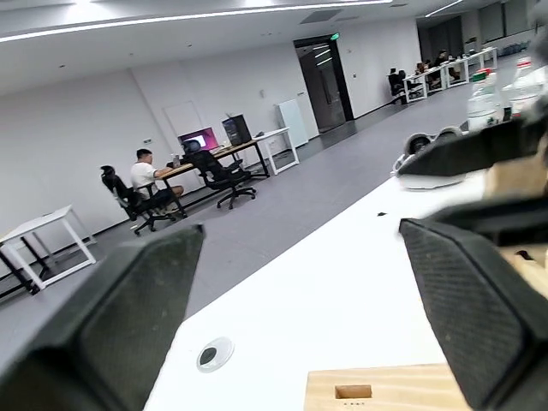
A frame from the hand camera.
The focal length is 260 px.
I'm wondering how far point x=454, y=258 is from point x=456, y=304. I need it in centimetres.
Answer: approximately 1.1 cm
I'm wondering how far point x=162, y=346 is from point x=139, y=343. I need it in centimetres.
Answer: approximately 0.8 cm
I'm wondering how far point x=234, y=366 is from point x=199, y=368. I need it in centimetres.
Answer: approximately 5.8 cm
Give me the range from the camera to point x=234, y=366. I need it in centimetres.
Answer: approximately 39.2 cm
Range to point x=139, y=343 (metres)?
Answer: approximately 0.062 m
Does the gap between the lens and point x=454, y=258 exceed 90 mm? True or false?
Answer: false
